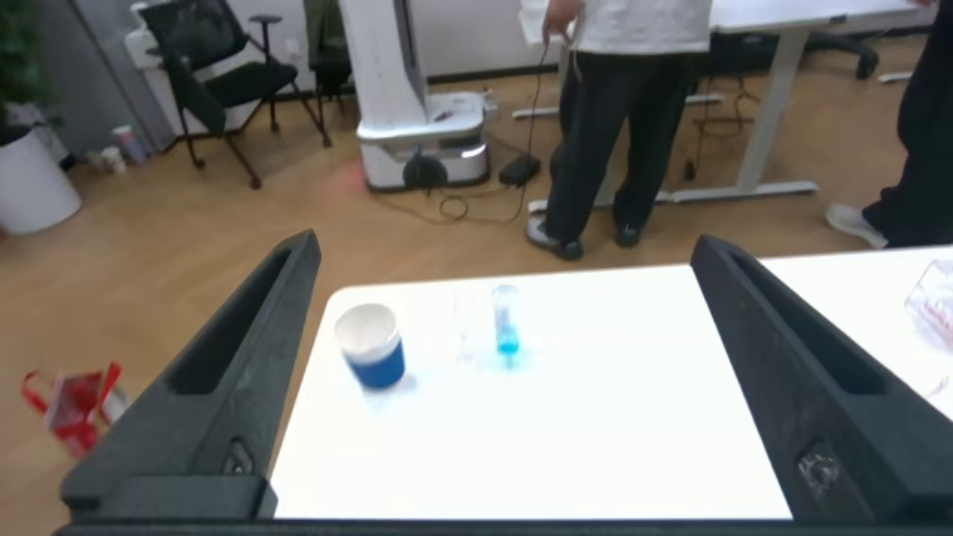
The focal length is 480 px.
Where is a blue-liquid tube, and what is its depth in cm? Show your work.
Location: (504, 295)
Endpoints: (505, 286), (507, 356)
Span in pixels = sqrt((507 - 505)^2 + (356 - 286)^2) = 70 px
Actual span ≈ 8.3 cm
Distance from the camera = focal length * actual span / span in pixels = 480 * 8.3 / 70 = 56.9 cm
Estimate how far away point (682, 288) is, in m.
0.66
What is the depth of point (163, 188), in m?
2.55
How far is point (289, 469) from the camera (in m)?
0.51
